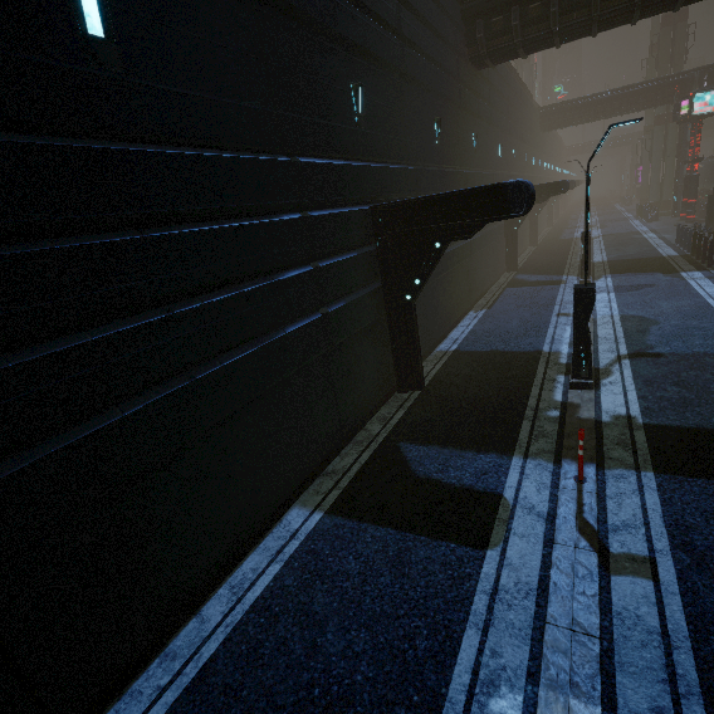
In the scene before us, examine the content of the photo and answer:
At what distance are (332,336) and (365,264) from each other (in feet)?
7.15

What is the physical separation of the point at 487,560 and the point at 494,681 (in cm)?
156

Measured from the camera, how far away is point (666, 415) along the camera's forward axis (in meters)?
7.95

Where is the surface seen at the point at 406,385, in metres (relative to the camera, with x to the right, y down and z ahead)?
(1.39, 0.78, 11.08)

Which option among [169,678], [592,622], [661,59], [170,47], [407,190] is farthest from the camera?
[661,59]

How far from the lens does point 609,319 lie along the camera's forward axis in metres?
13.9

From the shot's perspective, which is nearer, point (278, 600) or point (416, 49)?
point (278, 600)

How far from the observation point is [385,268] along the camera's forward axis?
393 inches

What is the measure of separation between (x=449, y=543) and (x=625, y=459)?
3.67 m

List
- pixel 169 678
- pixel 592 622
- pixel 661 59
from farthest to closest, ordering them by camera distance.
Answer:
pixel 661 59
pixel 169 678
pixel 592 622

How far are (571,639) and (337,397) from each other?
585cm

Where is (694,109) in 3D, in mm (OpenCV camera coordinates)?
(24205, -17696, 27983)

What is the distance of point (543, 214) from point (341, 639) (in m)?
53.3

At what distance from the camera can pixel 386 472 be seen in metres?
7.86

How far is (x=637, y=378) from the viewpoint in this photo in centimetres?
957

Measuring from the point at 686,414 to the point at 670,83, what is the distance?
42115 millimetres

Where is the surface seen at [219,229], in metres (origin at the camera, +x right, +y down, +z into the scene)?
(-1.95, -1.82, 5.83)

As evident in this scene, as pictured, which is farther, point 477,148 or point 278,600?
point 477,148

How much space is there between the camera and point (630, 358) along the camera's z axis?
10686mm

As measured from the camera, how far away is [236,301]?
6.13 meters

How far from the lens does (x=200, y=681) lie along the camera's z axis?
15.4ft

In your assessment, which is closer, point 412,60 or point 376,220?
point 376,220

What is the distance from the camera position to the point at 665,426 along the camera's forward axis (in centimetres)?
761
